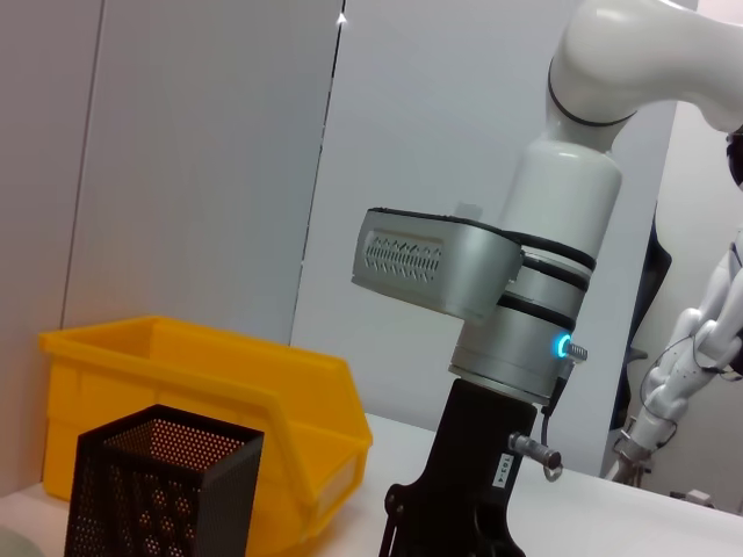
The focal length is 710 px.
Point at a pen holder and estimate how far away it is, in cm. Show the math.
Location: (164, 489)
Endpoints: (73, 476), (253, 497)
Size in the image = √((253 - 73)² + (497 - 476)²) = 181 px
Actual size ≈ 9.6 cm
Distance from the camera = focal length × actual size / size in the image = 710 × 9.6 / 181 = 37.7 cm
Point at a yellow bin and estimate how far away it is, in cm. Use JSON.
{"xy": [199, 384], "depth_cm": 46.3}
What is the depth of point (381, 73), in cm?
86.2
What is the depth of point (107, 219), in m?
0.55
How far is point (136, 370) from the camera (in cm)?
47.6
